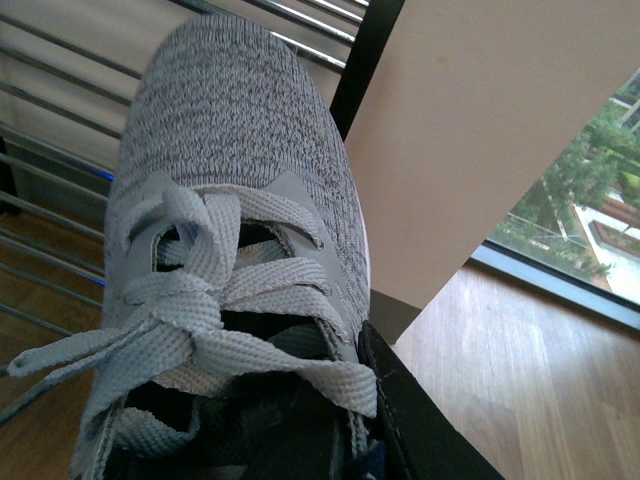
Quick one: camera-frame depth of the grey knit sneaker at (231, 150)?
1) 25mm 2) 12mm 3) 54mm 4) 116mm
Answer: 4
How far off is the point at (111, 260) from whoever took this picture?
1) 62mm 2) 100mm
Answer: 2
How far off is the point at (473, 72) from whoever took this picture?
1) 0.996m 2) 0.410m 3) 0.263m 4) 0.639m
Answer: 2
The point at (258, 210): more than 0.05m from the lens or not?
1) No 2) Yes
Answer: 2
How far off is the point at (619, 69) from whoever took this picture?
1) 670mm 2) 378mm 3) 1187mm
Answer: 2
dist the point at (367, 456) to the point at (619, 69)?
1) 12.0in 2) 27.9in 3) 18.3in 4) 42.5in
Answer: 3
